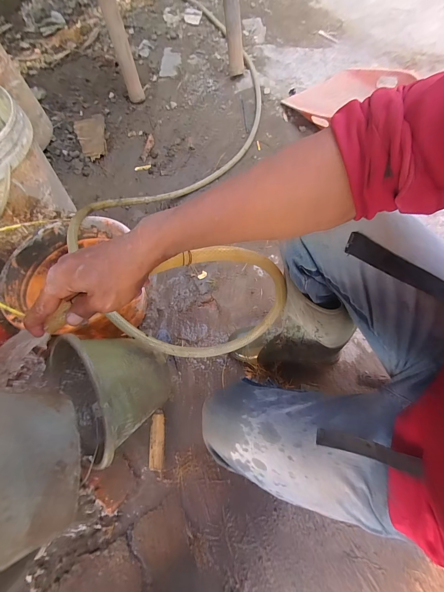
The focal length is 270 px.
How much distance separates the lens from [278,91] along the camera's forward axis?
1.15 m

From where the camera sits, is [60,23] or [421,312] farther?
[60,23]

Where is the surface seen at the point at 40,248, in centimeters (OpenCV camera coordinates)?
(-43.3, -11.4, 65.5)

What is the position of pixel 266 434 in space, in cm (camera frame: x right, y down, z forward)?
(7.2, 22.3, 44.1)

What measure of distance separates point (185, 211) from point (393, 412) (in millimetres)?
396

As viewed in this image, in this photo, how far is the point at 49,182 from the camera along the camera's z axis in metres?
0.70

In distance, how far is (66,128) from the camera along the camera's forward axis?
1.05 m

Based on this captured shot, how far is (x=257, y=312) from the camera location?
76.7 centimetres

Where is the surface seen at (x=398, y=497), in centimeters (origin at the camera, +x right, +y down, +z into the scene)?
(22.1, 25.3, 34.4)

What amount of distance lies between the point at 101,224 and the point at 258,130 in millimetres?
764

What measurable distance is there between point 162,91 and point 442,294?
1.28 metres

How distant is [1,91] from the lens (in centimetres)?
60.3

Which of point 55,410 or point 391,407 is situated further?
point 391,407

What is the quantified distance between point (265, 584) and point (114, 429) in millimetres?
443

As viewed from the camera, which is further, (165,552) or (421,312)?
(165,552)

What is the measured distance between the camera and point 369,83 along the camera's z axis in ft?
3.80

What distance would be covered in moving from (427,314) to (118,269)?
365 millimetres

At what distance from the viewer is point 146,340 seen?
546 mm

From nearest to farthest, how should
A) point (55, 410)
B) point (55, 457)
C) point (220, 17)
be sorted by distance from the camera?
point (55, 457), point (55, 410), point (220, 17)

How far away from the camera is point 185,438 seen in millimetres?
644

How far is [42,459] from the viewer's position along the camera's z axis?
1.004ft

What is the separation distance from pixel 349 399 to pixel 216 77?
1330 millimetres

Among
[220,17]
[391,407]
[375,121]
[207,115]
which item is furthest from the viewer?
[220,17]
